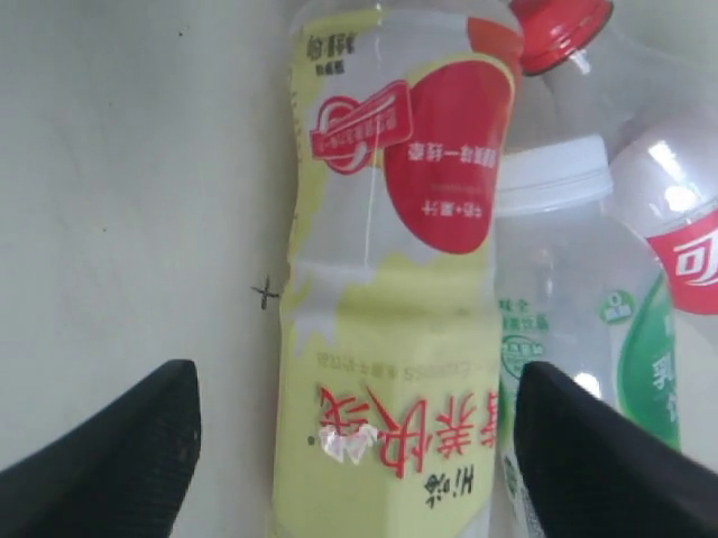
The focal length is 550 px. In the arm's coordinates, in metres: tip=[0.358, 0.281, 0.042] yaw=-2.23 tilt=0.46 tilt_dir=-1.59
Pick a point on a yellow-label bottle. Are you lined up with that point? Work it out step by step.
Yellow-label bottle: at (393, 337)
Going straight down, the gripper lands at: (360, 398)
Gap right in the picture ≈ 0.006 m
Gap up in the picture ≈ 0.013 m
Picture right, in the arm's axes = (cos(yaw), sin(yaw)) = (cos(-2.23), sin(-2.23)) = (-0.612, -0.790)
Picture up, in the arm's axes = (-sin(yaw), cos(yaw)) = (0.790, -0.612)
Move = gap right · picture right + gap up · picture up = 0.006 · (-0.612, -0.790) + 0.013 · (0.790, -0.612) = (0.007, -0.013) m
New position = tip + move = (0.358, 0.281) + (0.007, -0.013) = (0.365, 0.268) m
Length of the move = √(0.007² + (-0.013)²) = 0.015 m
Lined up (within 0.02 m)? 0.015 < 0.02, so yes
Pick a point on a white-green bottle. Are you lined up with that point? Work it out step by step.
White-green bottle: at (561, 337)
Going straight down, the gripper lands at: (360, 398)
Gap right in the picture ≈ 0.061 m
Gap up in the picture ≈ 0.008 m
Picture right, in the arm's axes = (cos(yaw), sin(yaw)) = (cos(-2.23), sin(-2.23)) = (-0.612, -0.790)
Picture up, in the arm's axes = (-sin(yaw), cos(yaw)) = (0.790, -0.612)
Move = gap right · picture right + gap up · picture up = 0.061 · (-0.612, -0.790) + 0.008 · (0.790, -0.612) = (-0.031, -0.053) m
New position = tip + move = (0.358, 0.281) + (-0.031, -0.053) = (0.327, 0.228) m
Length of the move = √((-0.031)² + (-0.053)²) = 0.061 m
Lined up (within 0.02 m)? 0.061 ≥ 0.02, so no
